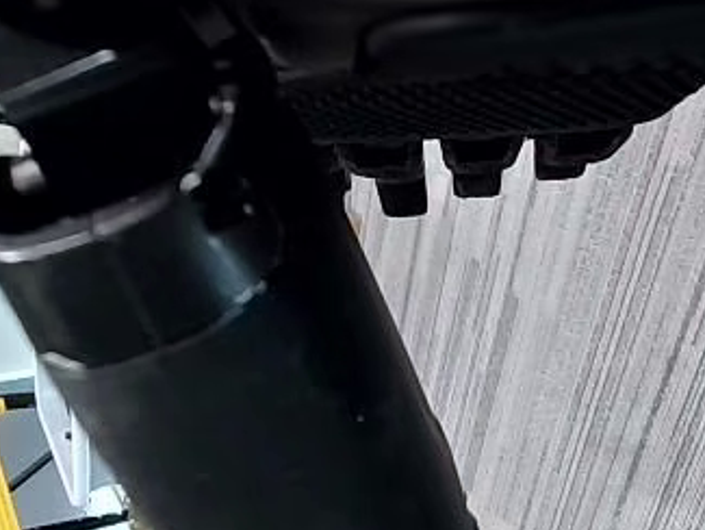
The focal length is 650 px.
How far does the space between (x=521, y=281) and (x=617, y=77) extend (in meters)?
0.912

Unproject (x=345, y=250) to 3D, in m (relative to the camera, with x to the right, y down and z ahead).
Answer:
(-0.001, -0.001, 0.077)

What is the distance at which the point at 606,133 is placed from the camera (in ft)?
0.314

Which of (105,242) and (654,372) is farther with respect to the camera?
(654,372)

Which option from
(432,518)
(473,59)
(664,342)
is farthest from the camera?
(664,342)

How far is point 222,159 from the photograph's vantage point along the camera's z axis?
2.54 inches

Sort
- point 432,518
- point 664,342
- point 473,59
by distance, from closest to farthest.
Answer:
point 473,59, point 432,518, point 664,342

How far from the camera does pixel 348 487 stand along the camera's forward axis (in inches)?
3.05

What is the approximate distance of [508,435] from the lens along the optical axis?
3.119 feet

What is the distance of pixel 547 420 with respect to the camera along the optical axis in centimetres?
88.7

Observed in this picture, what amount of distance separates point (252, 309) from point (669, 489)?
2.617ft

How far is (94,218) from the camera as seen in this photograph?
6.3 centimetres

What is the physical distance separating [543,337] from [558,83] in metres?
0.881

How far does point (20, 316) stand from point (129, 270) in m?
0.013

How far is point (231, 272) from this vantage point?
0.066 m

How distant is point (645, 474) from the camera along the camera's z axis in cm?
74.6

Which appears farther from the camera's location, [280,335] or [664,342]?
[664,342]

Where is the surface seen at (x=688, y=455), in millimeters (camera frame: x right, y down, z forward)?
(387, 216, 699)

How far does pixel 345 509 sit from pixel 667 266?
0.761 metres

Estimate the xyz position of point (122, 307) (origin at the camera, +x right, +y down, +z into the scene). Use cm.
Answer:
(-2.2, 0.4, 6.4)

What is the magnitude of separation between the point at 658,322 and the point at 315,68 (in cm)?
78.1

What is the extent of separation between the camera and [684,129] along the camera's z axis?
0.738 m
